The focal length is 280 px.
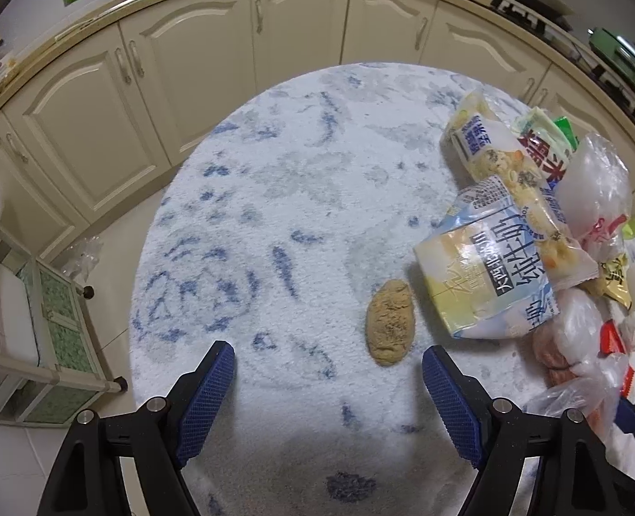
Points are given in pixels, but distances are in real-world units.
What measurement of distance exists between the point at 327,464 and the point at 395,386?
50 mm

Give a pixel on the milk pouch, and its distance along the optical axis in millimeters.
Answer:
[490, 273], 113 millimeters

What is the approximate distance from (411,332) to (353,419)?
1.92 inches

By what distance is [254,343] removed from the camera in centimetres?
12.7

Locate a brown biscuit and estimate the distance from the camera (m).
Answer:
(390,323), 0.117 m

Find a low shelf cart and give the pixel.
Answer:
(20, 318)

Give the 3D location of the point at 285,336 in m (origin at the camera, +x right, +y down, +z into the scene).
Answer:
(-0.015, 0.037, 0.130)

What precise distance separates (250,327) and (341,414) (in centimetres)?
6.0

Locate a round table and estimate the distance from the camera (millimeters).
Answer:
(282, 183), 170 millimeters

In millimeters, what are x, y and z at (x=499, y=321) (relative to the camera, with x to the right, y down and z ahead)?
(86, 29, 109)

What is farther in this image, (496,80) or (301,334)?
(496,80)

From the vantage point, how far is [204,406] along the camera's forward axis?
0.080 metres

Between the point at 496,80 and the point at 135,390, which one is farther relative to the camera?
the point at 496,80

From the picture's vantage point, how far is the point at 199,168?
6.89 inches

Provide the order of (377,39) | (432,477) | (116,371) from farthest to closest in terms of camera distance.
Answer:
(377,39) → (116,371) → (432,477)

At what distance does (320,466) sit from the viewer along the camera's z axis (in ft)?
0.336

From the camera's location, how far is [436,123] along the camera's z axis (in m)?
0.215

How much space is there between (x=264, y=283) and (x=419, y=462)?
0.398 ft

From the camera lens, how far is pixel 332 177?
0.174m

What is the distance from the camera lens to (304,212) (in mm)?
161

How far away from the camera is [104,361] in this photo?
73.5 cm
